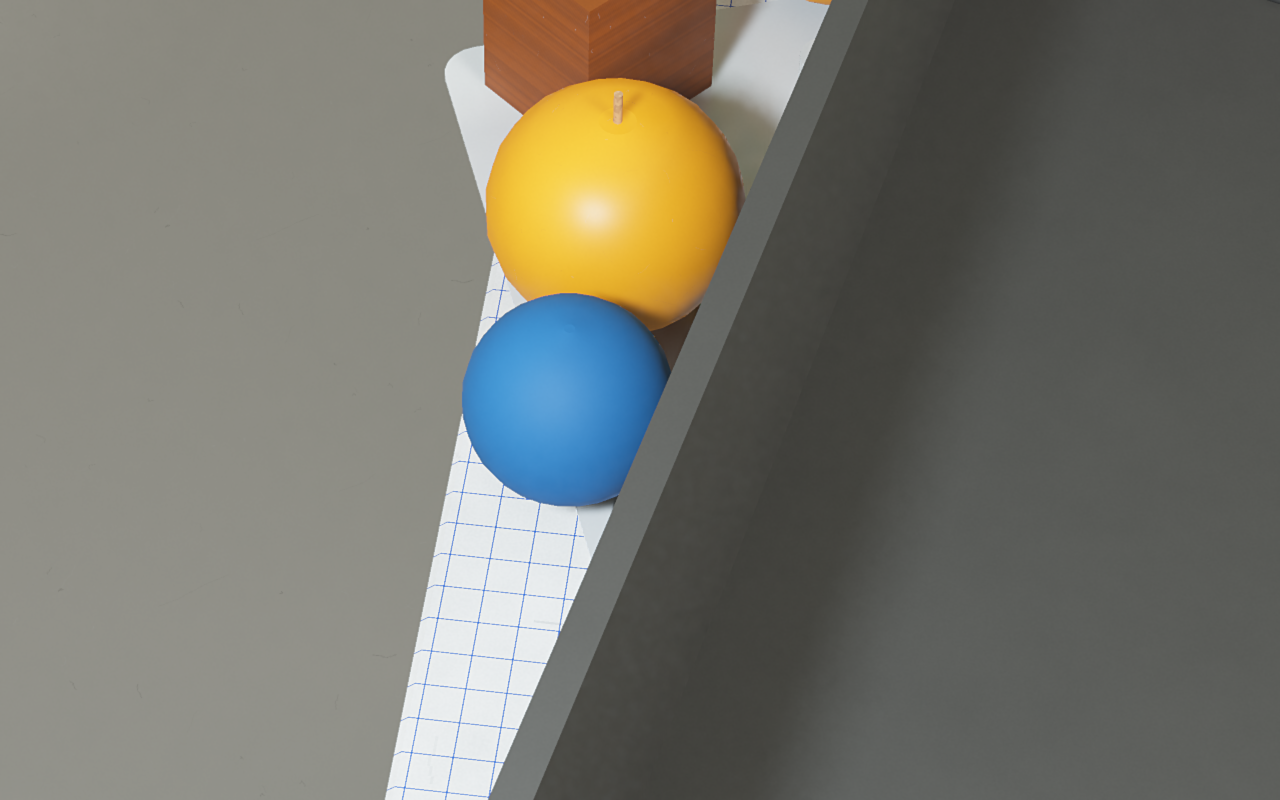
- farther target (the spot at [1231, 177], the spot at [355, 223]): spot at [355, 223]
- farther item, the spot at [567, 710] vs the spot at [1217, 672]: spot at [1217, 672]
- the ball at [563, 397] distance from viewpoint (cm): 82.4
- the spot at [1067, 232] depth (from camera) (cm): 93.4
